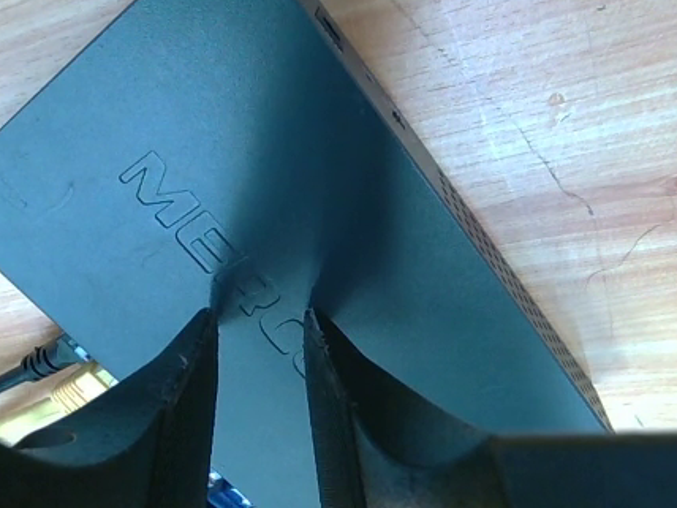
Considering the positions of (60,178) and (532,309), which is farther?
(532,309)

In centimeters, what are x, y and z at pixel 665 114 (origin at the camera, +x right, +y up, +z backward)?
(7.3, 3.2, -14.6)

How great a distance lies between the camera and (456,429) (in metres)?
0.081

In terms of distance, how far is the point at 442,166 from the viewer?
6.07 inches

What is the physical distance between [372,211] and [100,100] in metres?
0.062

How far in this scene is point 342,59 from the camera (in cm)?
11.8

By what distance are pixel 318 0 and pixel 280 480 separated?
0.130 metres

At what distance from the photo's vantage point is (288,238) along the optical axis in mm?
137

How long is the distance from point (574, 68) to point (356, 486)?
0.110 meters

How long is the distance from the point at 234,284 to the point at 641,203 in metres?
0.101

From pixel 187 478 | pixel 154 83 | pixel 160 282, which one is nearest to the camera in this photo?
pixel 187 478

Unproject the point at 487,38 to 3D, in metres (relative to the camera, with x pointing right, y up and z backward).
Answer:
(0.033, 0.048, -0.139)

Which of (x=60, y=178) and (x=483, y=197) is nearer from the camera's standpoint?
(x=60, y=178)

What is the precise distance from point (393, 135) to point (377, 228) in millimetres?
21

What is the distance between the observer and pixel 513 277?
0.527 feet

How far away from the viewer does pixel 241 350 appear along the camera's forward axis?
154 millimetres

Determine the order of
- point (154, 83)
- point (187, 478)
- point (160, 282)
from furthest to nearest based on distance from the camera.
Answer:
point (160, 282) > point (154, 83) > point (187, 478)

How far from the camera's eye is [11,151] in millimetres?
129

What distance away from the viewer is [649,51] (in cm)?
13.9

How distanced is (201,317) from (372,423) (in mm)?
62

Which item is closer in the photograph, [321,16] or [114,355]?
[321,16]

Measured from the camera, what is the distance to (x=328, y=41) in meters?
0.116

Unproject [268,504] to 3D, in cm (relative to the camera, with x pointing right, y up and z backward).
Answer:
(-2.1, -7.5, -18.4)
